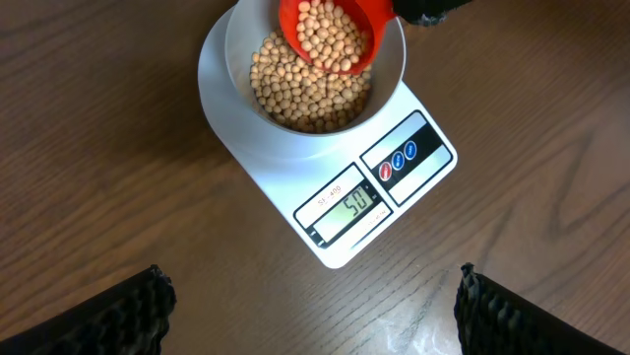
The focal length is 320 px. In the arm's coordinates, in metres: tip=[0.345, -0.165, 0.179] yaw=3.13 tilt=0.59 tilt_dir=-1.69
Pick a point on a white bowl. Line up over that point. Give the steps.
White bowl: pixel (252, 24)
Spot straight below the gripper: (301, 245)
Gap right in the image ≈ -0.039 m
Gap up in the image ≈ 0.161 m
Image right, in the arm's axes = (cos(yaw), sin(yaw)) = (cos(3.13), sin(3.13)) = (-1.000, 0.012)
Image up, in the arm's axes = (-sin(yaw), cos(yaw)) = (-0.012, -1.000)
Move = gap right × image right + gap up × image up = -0.039 × (-1.000, 0.012) + 0.161 × (-0.012, -1.000) = (0.037, -0.161) m
Target = tip + move = (0.345, -0.165) + (0.037, -0.161) = (0.382, -0.326) m
Distance to move = √(0.037² + (-0.161)²) = 0.165 m
Lined up before the move (within 0.02 m)? 0.165 ≥ 0.02, so no
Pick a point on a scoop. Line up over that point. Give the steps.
Scoop: pixel (372, 18)
Spot straight below the gripper: (301, 245)
Gap right in the image ≈ 0.035 m
Gap up in the image ≈ 0.129 m
Image right, in the arm's axes = (cos(yaw), sin(yaw)) = (cos(3.13), sin(3.13)) = (-1.000, 0.012)
Image up, in the arm's axes = (-sin(yaw), cos(yaw)) = (-0.012, -1.000)
Move = gap right × image right + gap up × image up = 0.035 × (-1.000, 0.012) + 0.129 × (-0.012, -1.000) = (-0.037, -0.129) m
Target = tip + move = (0.345, -0.165) + (-0.037, -0.129) = (0.308, -0.294) m
Distance to move = √((-0.037)² + (-0.129)²) = 0.134 m
Lined up before the move (within 0.02 m)? 0.134 ≥ 0.02, so no
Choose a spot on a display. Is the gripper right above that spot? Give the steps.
Display: pixel (357, 201)
Spot straight below the gripper: (301, 245)
Gap right in the image ≈ 0.046 m
Gap up in the image ≈ 0.038 m
Image right, in the arm's axes = (cos(yaw), sin(yaw)) = (cos(3.13), sin(3.13)) = (-1.000, 0.012)
Image up, in the arm's axes = (-sin(yaw), cos(yaw)) = (-0.012, -1.000)
Move = gap right × image right + gap up × image up = 0.046 × (-1.000, 0.012) + 0.038 × (-0.012, -1.000) = (-0.046, -0.037) m
Target = tip + move = (0.345, -0.165) + (-0.046, -0.037) = (0.299, -0.202) m
Distance to move = √((-0.046)² + (-0.037)²) = 0.059 m
Lined up (within 0.02 m)? 0.059 ≥ 0.02, so no
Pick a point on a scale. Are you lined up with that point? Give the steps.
Scale: pixel (342, 181)
Spot straight below the gripper: (301, 245)
Gap right in the image ≈ 0.032 m
Gap up in the image ≈ 0.053 m
Image right, in the arm's axes = (cos(yaw), sin(yaw)) = (cos(3.13), sin(3.13)) = (-1.000, 0.012)
Image up, in the arm's axes = (-sin(yaw), cos(yaw)) = (-0.012, -1.000)
Move = gap right × image right + gap up × image up = 0.032 × (-1.000, 0.012) + 0.053 × (-0.012, -1.000) = (-0.033, -0.053) m
Target = tip + move = (0.345, -0.165) + (-0.033, -0.053) = (0.312, -0.218) m
Distance to move = √((-0.033)² + (-0.053)²) = 0.062 m
Lined up (within 0.02 m)? 0.062 ≥ 0.02, so no
